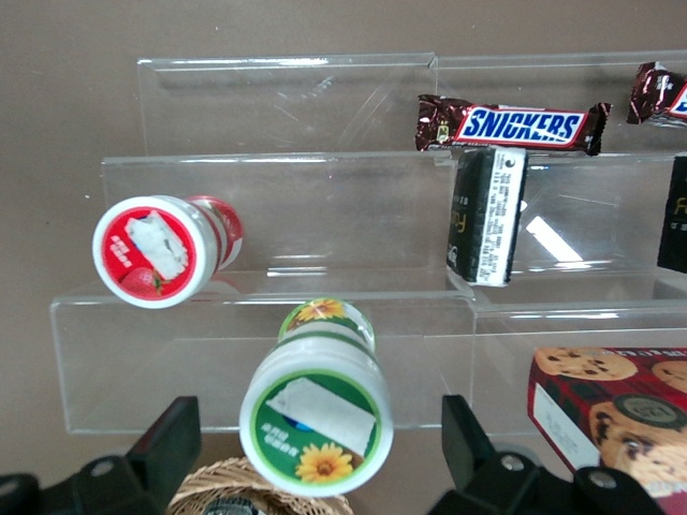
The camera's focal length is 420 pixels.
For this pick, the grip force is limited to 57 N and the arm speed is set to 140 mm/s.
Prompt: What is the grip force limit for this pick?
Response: 57 N

Prompt: which is nearer, the point at x=319, y=412 or the spot at pixel x=48, y=117
Response: The point at x=319, y=412

Prompt: Please identify which of the spot at pixel x=170, y=350 and the spot at pixel x=442, y=55 is nearest the camera.
Response: The spot at pixel x=170, y=350

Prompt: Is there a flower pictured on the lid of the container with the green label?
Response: Yes, its lid shows a yellow flower.

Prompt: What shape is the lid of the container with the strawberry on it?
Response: Round

Prompt: How far do you reckon the spot at pixel x=509, y=353 is from the point at x=319, y=412? (in centimetres)
Response: 13.4 centimetres

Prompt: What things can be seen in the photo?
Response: Clear tiered stand, two white-lidded containers, chocolate bars, black packages, cookie box, wicker basket, gripper fingers

Prompt: From the spot at pixel x=442, y=55, how far is the spot at pixel x=216, y=325? (in centimetres)
Response: 28.1 centimetres

